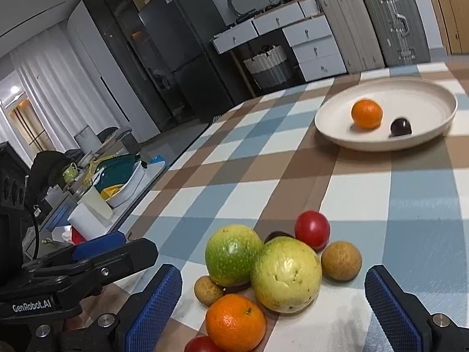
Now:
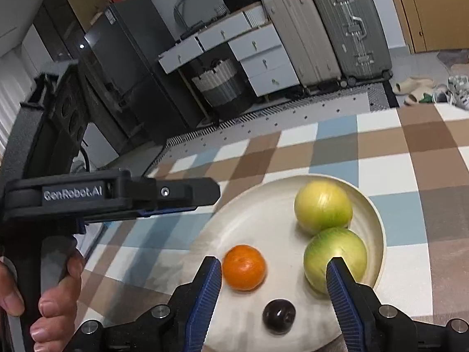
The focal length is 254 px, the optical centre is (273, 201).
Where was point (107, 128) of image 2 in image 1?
[152, 105]
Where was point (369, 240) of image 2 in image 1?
[444, 105]
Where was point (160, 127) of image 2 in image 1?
[208, 105]
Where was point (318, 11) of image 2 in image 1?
[366, 7]
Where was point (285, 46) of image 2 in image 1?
[335, 36]
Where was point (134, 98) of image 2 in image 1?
[185, 76]
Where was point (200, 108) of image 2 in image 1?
[249, 89]
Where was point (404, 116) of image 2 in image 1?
[450, 66]
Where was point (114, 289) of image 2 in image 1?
[217, 169]
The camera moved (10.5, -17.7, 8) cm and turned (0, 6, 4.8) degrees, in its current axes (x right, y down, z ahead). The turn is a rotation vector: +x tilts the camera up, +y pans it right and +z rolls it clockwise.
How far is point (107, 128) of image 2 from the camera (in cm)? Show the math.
Match in image 1: (152, 105)
Lens distortion: too large to triangulate
Depth ~ 237.6 cm
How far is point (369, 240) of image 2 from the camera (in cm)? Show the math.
Match in image 1: (444, 105)
Lens distortion: too large to triangulate
Depth ~ 20.1 cm
